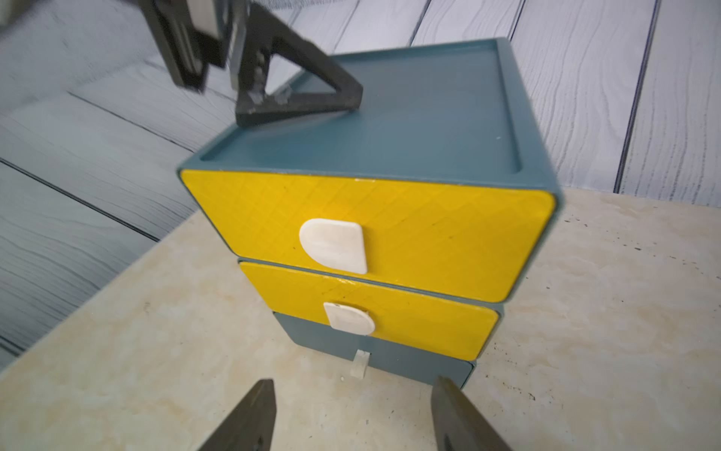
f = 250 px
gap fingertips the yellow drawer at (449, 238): 6.9 centimetres
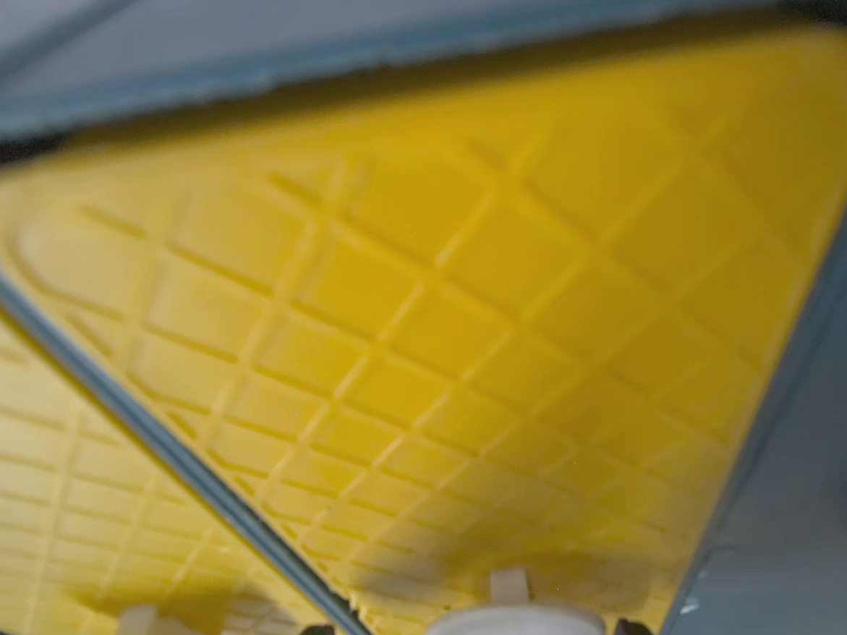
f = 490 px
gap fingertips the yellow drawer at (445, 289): 7.3 centimetres
